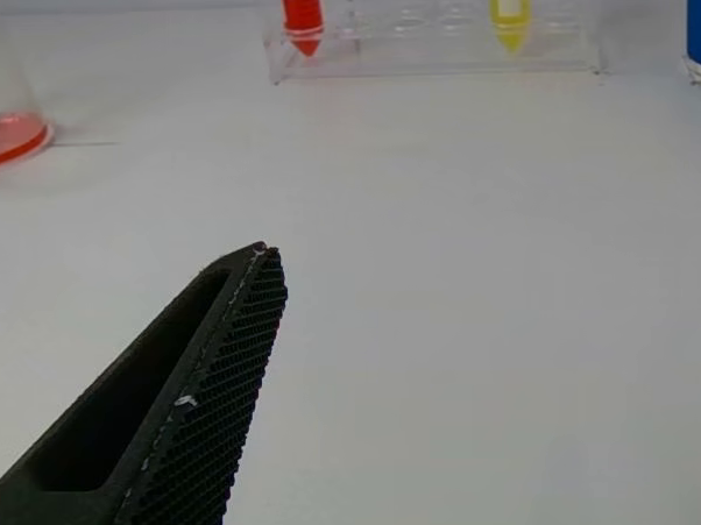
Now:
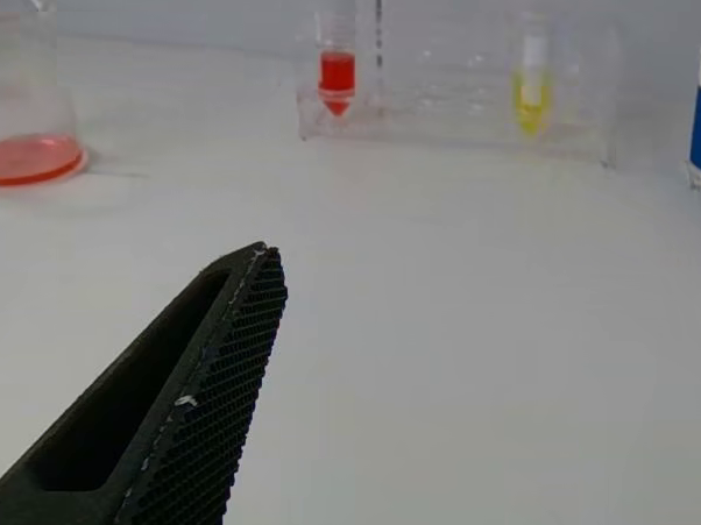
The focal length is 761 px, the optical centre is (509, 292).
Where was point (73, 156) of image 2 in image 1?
[37, 131]
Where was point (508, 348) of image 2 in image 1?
[510, 274]
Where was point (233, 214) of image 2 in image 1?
[208, 176]
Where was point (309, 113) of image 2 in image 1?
[278, 57]
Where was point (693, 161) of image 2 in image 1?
[690, 55]
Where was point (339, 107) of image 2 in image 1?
[309, 46]
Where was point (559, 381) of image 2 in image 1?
[567, 302]
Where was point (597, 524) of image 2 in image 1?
[622, 447]
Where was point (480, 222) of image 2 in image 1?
[469, 148]
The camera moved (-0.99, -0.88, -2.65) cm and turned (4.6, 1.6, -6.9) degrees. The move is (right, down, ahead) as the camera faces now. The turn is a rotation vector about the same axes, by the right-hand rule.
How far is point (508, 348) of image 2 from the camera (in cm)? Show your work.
In image 1: (510, 274)
Lens distortion: small
With the camera's turn undone = (510, 274) rotated by (-4.6, -1.6, 6.9) degrees = (487, 334)
Disparity in x = 487 - 508 = -21 px
Pixels from centre = 487 - 509 = -22 px
Depth = (focal length · move right - pixels from centre · move ahead) / disparity = (761 · (-0.99) - (-22) · (-2.65)) / (-21) = (-753.39 - 58.3) / (-21) = -811.69 / (-21) = 38.7 cm
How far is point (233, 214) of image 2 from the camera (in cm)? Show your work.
In image 1: (208, 176)
Lens distortion: small
With the camera's turn undone = (208, 176) rotated by (-4.6, -1.6, 6.9) degrees = (199, 200)
Disparity in x = 199 - 233 = -34 px
Pixels from centre = 199 - 509 = -310 px
Depth = (focal length · move right - pixels from centre · move ahead) / disparity = (761 · (-0.99) - (-310) · (-2.65)) / (-34) = (-753.39 - 821.5) / (-34) = -1574.89 / (-34) = 46.3 cm
